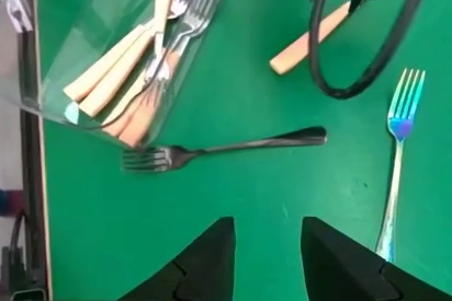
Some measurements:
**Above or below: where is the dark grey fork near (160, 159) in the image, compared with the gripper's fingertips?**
The dark grey fork near (160, 159) appears above the gripper's fingertips in the image.

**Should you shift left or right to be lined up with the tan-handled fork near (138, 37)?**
Looks like left.

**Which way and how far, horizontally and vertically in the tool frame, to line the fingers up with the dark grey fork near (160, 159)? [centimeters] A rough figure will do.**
It's 8 centimeters to the left and 6 centimeters down.

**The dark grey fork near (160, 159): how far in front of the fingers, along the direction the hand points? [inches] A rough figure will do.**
10 inches ahead.

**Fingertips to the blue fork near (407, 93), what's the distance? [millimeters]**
Something like 327 millimeters.

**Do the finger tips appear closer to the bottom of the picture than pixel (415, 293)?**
No.

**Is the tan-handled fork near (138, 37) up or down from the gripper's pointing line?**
Shift up.

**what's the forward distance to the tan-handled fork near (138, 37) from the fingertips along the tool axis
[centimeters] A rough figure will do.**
The tan-handled fork near (138, 37): 32 centimeters.

